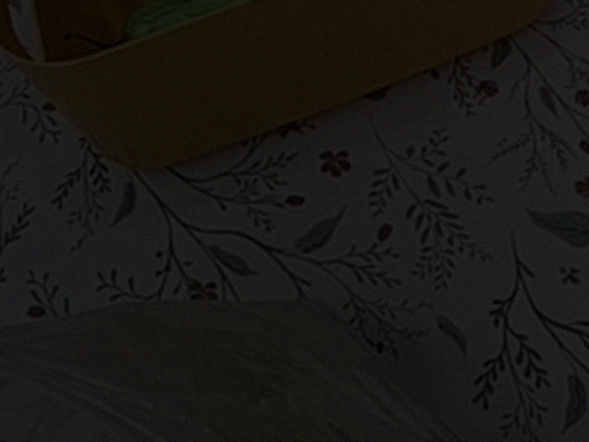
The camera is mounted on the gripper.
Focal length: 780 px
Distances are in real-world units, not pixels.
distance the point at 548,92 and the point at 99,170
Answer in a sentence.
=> Between the point at 548,92 and the point at 99,170, the distance is 250mm.
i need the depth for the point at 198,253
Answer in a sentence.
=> By my estimate, the point at 198,253 is 392mm from the camera.
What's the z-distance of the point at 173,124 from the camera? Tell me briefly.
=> The camera is separated from the point at 173,124 by 369mm.
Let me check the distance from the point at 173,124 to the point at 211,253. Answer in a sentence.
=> The distance from the point at 173,124 to the point at 211,253 is 68mm.
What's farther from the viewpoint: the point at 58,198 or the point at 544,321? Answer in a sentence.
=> Comparing how far the point at 58,198 and the point at 544,321 are from the camera, the farther is the point at 58,198.
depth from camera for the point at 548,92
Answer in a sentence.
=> By my estimate, the point at 548,92 is 403mm from the camera.
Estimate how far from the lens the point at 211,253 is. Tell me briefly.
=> The depth of the point at 211,253 is 391mm.
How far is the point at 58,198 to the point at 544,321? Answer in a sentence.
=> The segment joining the point at 58,198 and the point at 544,321 has a length of 265mm.
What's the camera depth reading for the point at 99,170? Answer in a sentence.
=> Looking through the camera, the point at 99,170 is about 425mm away.
